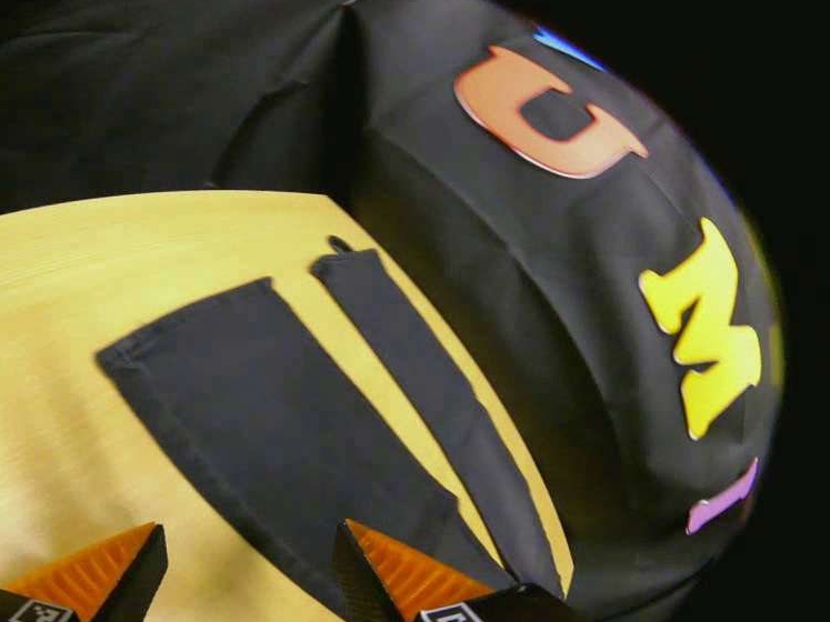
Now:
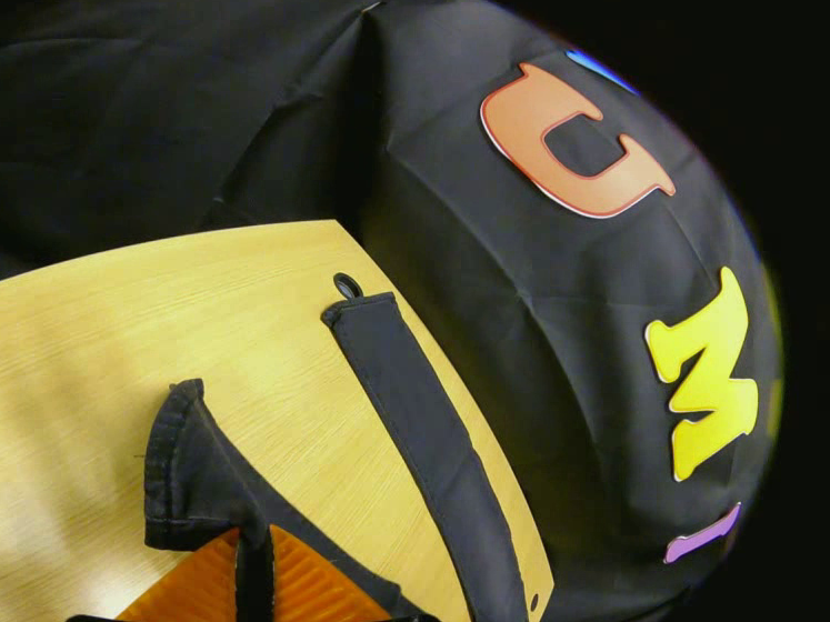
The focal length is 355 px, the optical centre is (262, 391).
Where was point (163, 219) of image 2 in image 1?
hidden
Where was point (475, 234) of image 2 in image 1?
[462, 200]
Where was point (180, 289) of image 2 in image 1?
[181, 228]
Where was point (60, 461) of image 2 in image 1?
[39, 374]
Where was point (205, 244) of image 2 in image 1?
[203, 198]
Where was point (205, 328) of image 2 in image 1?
[207, 262]
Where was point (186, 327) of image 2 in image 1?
[188, 258]
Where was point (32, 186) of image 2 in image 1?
[26, 164]
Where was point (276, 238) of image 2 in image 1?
[270, 202]
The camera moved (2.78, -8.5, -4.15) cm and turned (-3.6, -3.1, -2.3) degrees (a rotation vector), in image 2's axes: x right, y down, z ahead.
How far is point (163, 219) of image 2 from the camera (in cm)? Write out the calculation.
Match in image 1: hidden, so can't triangulate
Depth by eye: about 61.2 cm
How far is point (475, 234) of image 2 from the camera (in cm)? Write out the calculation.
Match in image 1: (462, 200)
Lens distortion: too large to triangulate
Depth by eye: about 42.0 cm
